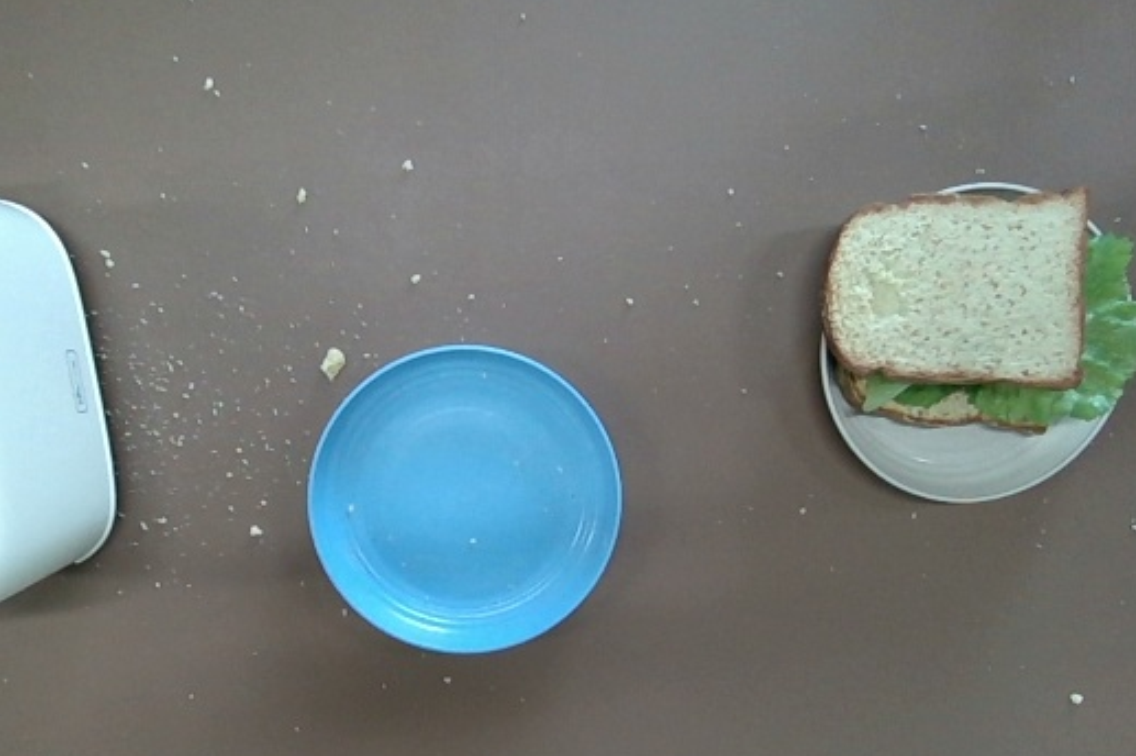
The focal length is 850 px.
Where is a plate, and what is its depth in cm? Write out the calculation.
Position in the image: (950, 462)
Edge pixels: (828, 405), (1060, 470)
Apparent size = √((1060 - 828)² + (470 - 405)²) = 241 px
Physical size ≈ 15.9 cm
Distance = focal length · physical size / apparent size = 850 · 15.9 / 241 = 56.1 cm
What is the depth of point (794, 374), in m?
0.556
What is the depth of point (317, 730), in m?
0.587
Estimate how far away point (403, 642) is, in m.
0.578
